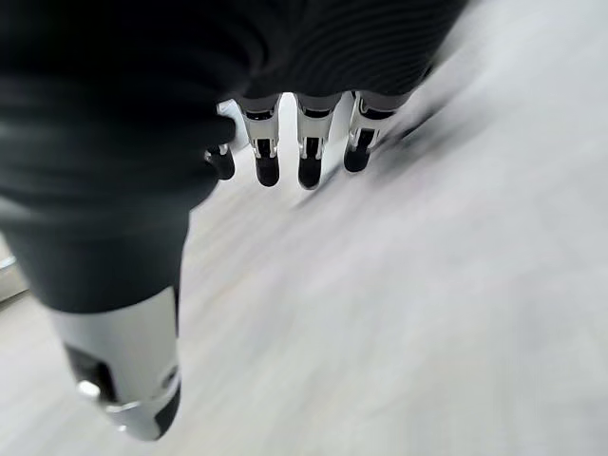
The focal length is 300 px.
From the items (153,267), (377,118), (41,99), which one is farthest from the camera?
(377,118)

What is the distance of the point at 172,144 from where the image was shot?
0.173 ft

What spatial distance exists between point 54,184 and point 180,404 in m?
1.247

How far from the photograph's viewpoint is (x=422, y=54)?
0.257ft

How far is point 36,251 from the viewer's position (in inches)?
2.03

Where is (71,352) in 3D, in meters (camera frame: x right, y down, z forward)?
(-0.045, 0.023, 0.062)

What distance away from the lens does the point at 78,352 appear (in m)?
0.062

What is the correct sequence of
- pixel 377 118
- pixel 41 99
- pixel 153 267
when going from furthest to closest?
pixel 377 118 → pixel 153 267 → pixel 41 99

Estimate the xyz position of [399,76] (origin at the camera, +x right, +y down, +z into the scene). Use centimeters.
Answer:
(3.1, -4.7, 8.5)

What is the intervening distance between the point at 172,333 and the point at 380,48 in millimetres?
89

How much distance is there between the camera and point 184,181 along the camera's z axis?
0.058 meters

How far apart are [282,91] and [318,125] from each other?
0.086m

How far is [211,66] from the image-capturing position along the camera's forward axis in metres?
0.053

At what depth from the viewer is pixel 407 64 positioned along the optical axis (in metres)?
0.081

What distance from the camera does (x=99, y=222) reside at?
52 millimetres

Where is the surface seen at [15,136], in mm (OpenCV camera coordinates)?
(-40, -16, 44)

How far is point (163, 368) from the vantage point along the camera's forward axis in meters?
0.075

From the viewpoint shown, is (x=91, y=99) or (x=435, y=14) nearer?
(x=91, y=99)

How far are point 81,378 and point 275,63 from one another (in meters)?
0.084

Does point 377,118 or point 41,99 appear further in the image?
point 377,118
